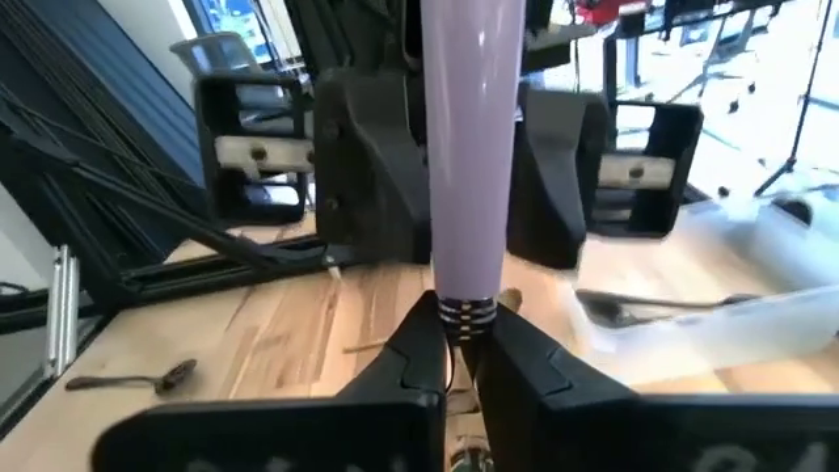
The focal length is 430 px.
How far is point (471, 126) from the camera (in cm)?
7.2
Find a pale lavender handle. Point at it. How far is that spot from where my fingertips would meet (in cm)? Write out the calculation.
Where the fingertips would meet: at (467, 309), depth ≈ 10.9 cm
Pale lavender handle: at (473, 28), depth ≈ 6.6 cm
Forward = object depth - fingertip depth = 6.6 - 10.9 = -4.3 cm
Right of the fingertips ≈ -0.3 cm
Down from the fingertips ≈ -5.1 cm
Total distance = √(forward² + right² + down²) = √((-4.3)² + (-0.3)² + (-5.1)²) = 6.7 cm
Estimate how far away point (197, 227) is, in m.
0.51
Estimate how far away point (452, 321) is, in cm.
8.8
